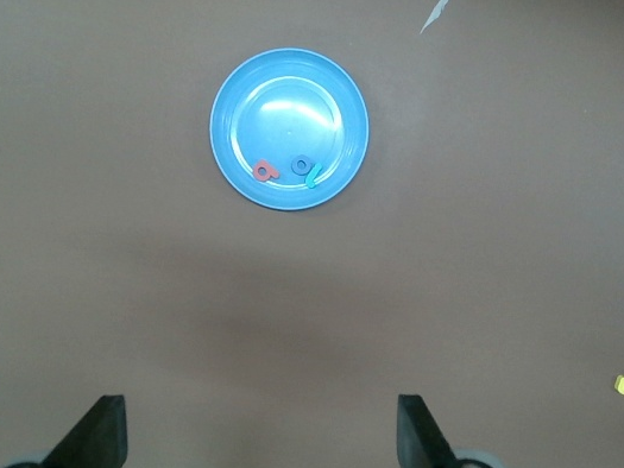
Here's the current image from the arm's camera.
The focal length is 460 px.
Tell me how far into the scene point x=111, y=303 sits, measured from the camera. I need it in cm. Answer in JSON. -> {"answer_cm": 62.4}
what depth is the blue plate @ x=289, y=83 at
I need it in cm. Answer in JSON. -> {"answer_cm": 57.7}
Say the depth of point x=423, y=168. I need it in cm. Answer in JSON. -> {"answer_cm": 60.2}
What depth would a depth sensor at the camera report for point x=401, y=227 (cm)? Answer in JSON. -> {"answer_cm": 61.3}
the depth at point x=226, y=23 (cm)? Answer in JSON. -> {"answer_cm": 57.0}
